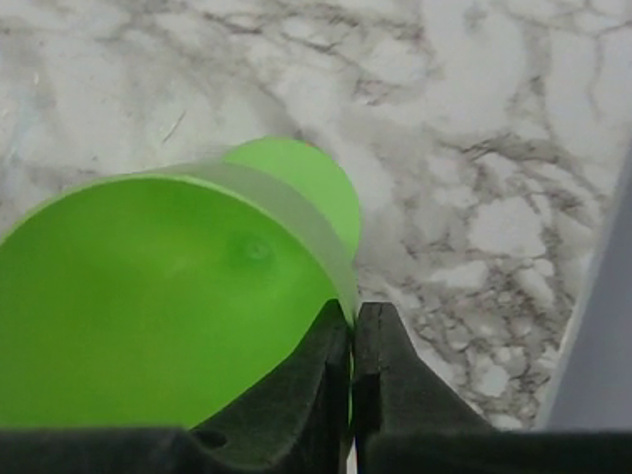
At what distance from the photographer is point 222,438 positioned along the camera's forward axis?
0.076m

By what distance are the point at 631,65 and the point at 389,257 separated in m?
0.221

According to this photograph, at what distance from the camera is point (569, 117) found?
41.7 cm

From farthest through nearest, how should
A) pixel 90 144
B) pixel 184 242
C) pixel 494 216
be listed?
pixel 494 216, pixel 90 144, pixel 184 242

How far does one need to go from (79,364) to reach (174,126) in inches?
8.05

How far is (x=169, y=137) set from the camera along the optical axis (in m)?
0.347

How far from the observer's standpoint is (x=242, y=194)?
13.1cm

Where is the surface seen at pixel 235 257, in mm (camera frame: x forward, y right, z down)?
(192, -22, 6)

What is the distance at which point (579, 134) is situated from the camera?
0.420 m

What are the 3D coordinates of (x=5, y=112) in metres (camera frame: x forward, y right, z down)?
(0.325, -0.146, -0.059)

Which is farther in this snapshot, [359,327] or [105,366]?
[105,366]

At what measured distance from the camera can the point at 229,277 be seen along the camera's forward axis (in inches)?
7.57

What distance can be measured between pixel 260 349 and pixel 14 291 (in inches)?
2.77

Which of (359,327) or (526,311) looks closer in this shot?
(359,327)

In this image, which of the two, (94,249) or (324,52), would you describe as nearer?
(94,249)

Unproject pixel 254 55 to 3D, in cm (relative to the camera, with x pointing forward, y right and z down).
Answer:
(35.7, -3.2, -9.7)

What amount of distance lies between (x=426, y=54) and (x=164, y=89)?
15.2 centimetres

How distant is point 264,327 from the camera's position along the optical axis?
19.3 cm

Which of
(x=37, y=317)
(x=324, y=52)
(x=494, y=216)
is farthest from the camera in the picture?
(x=494, y=216)

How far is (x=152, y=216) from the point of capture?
6.67 inches

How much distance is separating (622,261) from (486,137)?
0.146m

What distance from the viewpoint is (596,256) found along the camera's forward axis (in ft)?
1.446

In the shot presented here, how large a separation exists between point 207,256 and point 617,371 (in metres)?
0.339
